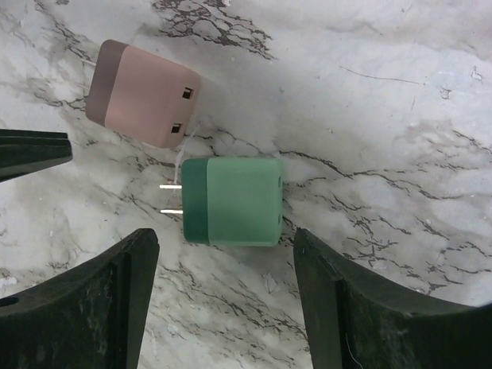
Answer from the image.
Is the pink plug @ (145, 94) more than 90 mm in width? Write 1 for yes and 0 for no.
0

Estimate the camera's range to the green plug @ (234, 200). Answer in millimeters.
Approximately 156 mm.

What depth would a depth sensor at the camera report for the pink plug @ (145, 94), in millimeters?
Approximately 161 mm.

